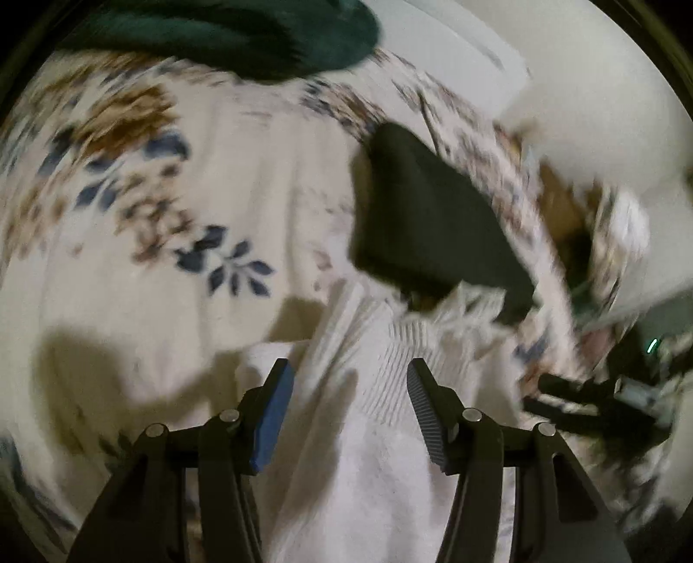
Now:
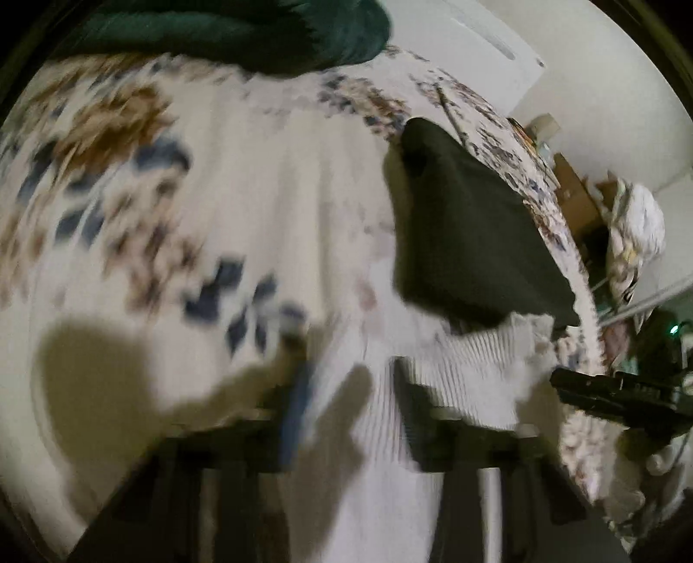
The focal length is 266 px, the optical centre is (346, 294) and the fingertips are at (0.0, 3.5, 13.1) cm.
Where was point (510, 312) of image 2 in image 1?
[458, 282]
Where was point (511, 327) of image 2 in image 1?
[459, 296]
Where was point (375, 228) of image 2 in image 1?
[336, 209]
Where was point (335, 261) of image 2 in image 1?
[299, 232]
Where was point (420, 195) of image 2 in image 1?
[378, 185]
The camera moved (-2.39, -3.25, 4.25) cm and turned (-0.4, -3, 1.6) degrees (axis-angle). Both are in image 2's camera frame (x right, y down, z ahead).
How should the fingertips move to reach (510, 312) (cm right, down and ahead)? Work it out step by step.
In image 1: (458, 282)
Lens distortion: too large to triangulate
Depth ≈ 20.5 cm
Right of the camera ≈ 14.6 cm
Down from the camera ≈ 1.6 cm
Offset = (right, down, depth) - fingertips = (14.6, 1.6, 20.5) - (0.0, 3.5, 13.1) = (14.6, -1.9, 7.4) cm
Between the fingers? no
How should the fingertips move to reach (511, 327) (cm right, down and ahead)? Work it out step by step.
In image 1: (459, 296)
Lens distortion: too large to triangulate
Depth ≈ 19.8 cm
Right of the camera ≈ 14.3 cm
Down from the camera ≈ 2.9 cm
Offset = (right, down, depth) - fingertips = (14.3, 2.9, 19.8) - (0.0, 3.5, 13.1) = (14.3, -0.6, 6.7) cm
Between the fingers? no
